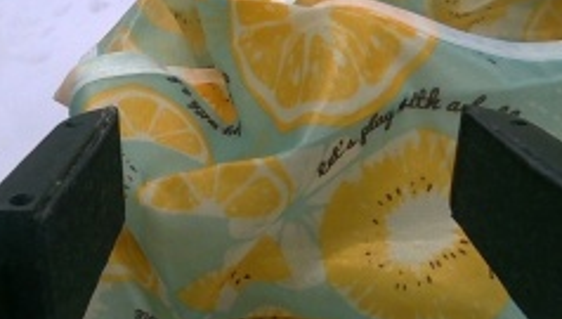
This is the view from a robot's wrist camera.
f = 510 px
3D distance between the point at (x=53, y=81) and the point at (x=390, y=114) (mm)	210
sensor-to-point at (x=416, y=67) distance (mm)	112
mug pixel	Mug not visible
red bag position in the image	Not found
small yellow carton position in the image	Not in the image
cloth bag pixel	(x=395, y=100)
